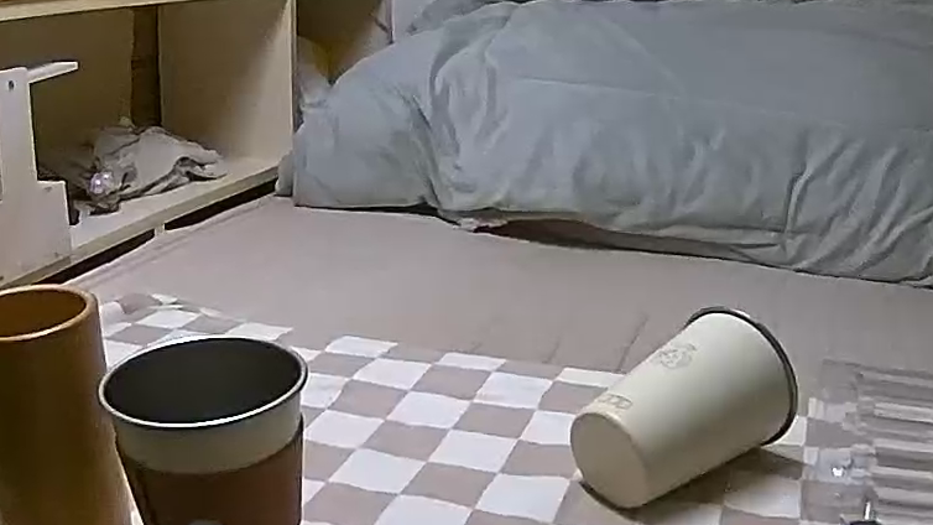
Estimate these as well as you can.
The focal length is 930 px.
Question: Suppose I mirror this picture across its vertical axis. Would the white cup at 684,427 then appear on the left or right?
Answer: Left.

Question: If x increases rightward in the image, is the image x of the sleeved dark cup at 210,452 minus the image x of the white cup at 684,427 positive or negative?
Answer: Negative.

